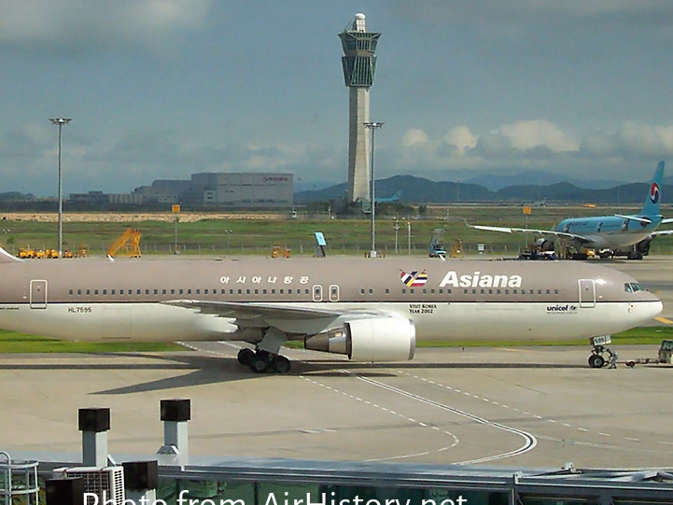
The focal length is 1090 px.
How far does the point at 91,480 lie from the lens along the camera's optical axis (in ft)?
35.4

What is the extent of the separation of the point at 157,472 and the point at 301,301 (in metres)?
30.1

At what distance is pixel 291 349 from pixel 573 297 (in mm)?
13002

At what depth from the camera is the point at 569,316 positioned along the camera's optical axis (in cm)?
4395

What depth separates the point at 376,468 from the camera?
597 inches

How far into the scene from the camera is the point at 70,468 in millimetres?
13833

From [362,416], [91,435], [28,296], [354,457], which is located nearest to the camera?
[91,435]

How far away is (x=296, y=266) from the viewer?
4400cm

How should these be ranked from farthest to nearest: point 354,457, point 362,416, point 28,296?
point 28,296, point 362,416, point 354,457

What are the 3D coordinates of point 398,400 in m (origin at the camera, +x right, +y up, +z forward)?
(1.99, -4.83, 35.82)

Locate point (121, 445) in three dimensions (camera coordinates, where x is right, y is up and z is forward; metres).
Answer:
(-5.45, -4.91, 27.55)

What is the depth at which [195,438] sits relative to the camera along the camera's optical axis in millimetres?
29087

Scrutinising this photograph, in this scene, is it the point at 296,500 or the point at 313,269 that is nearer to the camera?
the point at 296,500

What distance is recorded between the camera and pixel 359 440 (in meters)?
29.3

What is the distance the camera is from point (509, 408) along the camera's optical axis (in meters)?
34.8

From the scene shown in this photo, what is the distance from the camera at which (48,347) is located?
48905 mm

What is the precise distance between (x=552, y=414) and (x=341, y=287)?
11575mm

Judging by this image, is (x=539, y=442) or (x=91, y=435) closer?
(x=91, y=435)

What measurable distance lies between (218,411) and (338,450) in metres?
6.68

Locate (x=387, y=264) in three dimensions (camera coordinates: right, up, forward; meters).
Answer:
(2.07, -0.49, 44.33)

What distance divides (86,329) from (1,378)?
387cm

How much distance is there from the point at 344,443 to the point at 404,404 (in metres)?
6.72

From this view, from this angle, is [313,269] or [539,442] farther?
[313,269]
